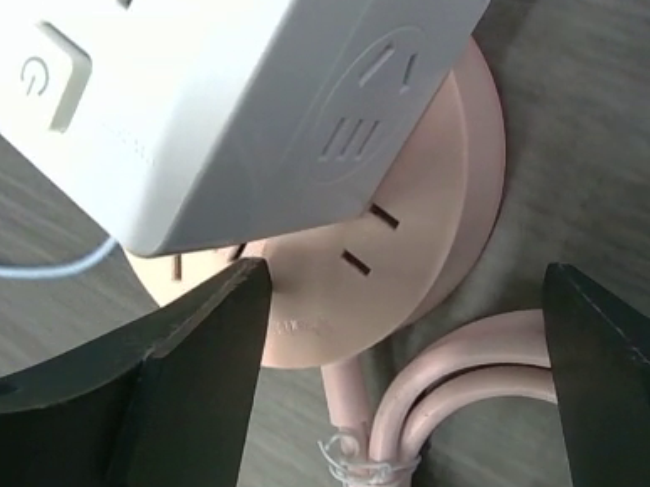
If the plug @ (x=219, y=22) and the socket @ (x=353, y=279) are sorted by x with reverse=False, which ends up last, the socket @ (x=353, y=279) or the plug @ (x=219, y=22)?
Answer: The socket
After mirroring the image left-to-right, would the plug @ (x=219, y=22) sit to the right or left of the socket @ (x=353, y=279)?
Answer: Right
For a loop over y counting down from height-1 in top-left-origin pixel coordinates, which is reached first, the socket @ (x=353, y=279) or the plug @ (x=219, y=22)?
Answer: The socket
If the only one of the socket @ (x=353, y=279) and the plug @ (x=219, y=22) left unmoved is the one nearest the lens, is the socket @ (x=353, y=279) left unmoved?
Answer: No
